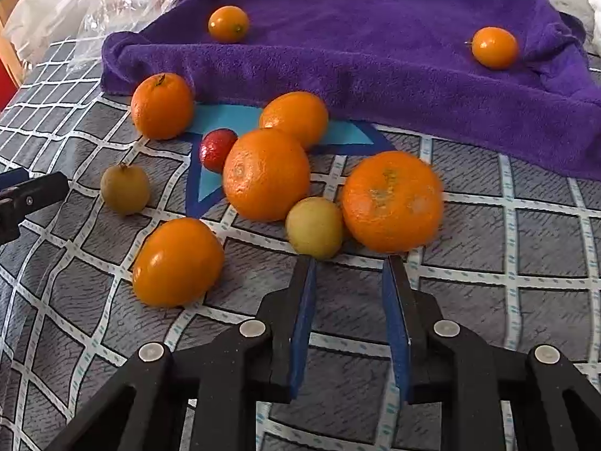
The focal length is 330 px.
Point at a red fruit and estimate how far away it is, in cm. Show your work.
Position in the image: (217, 142)
Edge pixels: (206, 168), (224, 128)
Span in the image = sqrt((224 - 206)**2 + (168 - 128)**2) = 44 px
Actual span ~ 2.2 cm
Depth = focal length * actual span / span in the image = 330 * 2.2 / 44 = 16.5 cm
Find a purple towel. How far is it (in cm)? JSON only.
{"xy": [370, 37], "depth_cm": 24.3}
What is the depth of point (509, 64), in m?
0.206
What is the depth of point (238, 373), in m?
0.060
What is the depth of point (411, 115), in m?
0.173
